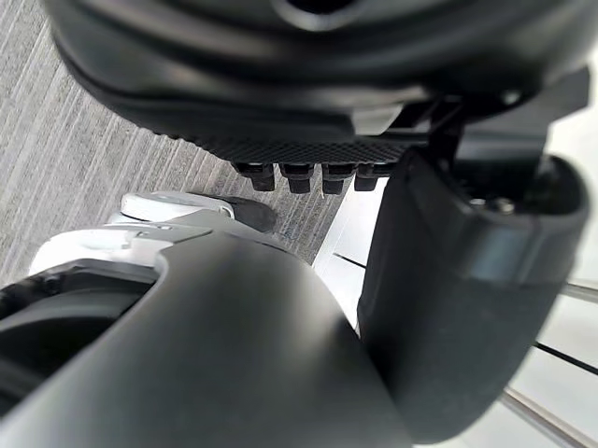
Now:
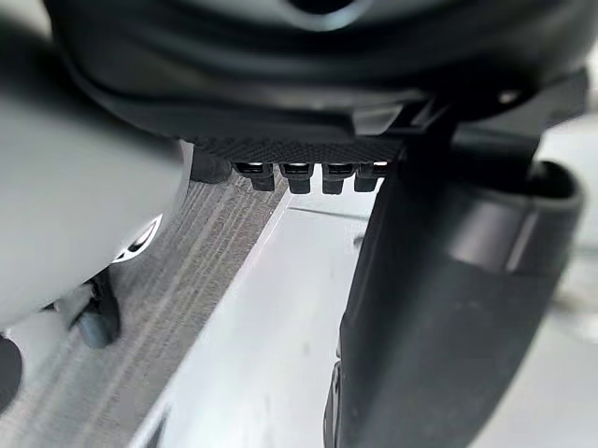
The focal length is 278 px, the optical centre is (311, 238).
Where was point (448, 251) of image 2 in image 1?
moved
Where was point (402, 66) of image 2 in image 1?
on the gripper
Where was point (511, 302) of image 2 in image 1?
on the gripper
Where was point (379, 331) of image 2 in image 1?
on the gripper
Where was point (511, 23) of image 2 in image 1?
on the gripper
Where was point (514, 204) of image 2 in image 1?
on the gripper
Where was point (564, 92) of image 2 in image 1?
on the gripper
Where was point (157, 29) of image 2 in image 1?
on the gripper
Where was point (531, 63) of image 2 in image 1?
on the gripper
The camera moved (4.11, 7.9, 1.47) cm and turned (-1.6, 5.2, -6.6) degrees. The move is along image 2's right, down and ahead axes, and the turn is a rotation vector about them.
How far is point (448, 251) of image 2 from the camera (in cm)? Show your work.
Same point in image 1: it moved, so can't triangulate
Depth by eye ≈ 4.4 cm
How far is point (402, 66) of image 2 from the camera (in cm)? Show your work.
Same point in image 1: it moves with the camera, so can't triangulate
Depth by eye ≈ 4.3 cm
